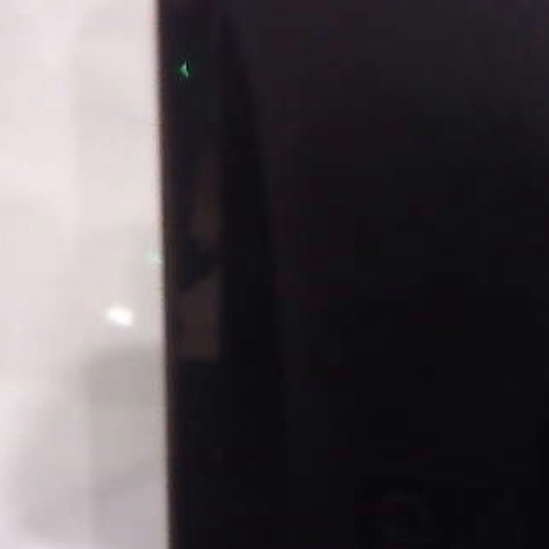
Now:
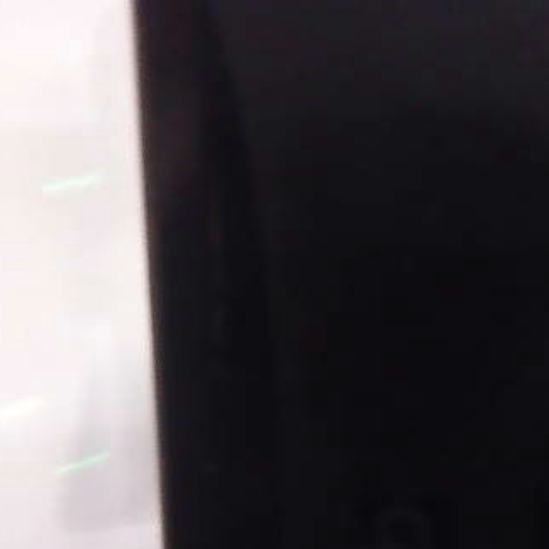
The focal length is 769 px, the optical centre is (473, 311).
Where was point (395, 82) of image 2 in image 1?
moved
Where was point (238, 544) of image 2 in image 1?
moved
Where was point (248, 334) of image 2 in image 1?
moved
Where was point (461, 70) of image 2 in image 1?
moved
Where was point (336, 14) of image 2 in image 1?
moved
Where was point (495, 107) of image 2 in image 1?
moved
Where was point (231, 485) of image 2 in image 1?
moved
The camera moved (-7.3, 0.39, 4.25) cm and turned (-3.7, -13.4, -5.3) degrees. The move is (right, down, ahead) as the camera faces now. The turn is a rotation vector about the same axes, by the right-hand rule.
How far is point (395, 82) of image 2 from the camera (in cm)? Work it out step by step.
Same point in image 1: it moved, so can't triangulate
Estimated depth ≈ 7.2 cm
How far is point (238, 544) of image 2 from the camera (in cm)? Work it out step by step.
Same point in image 1: it moved, so can't triangulate
Estimated depth ≈ 8.6 cm
